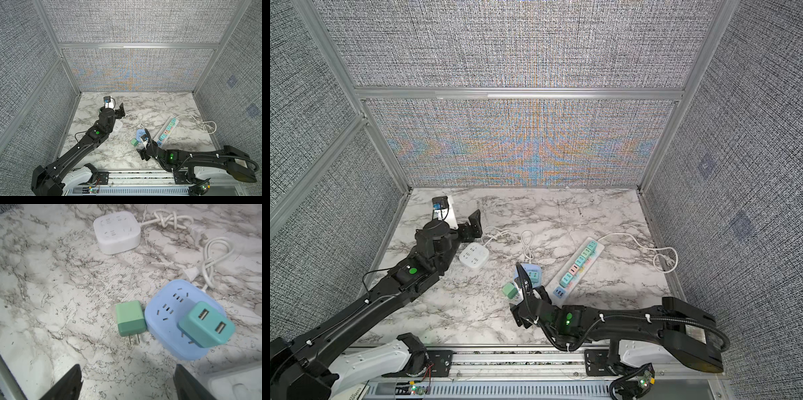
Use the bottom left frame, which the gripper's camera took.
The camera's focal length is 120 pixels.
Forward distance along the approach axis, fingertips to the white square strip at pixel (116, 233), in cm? approx. 23.6cm
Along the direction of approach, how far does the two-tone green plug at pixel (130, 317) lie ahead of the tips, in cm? approx. 9.0cm
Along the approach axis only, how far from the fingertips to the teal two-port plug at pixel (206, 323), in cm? approx. 3.6cm
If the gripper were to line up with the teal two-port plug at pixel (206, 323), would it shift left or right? right
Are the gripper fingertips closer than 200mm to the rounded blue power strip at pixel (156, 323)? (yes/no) yes
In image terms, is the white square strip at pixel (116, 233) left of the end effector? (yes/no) yes
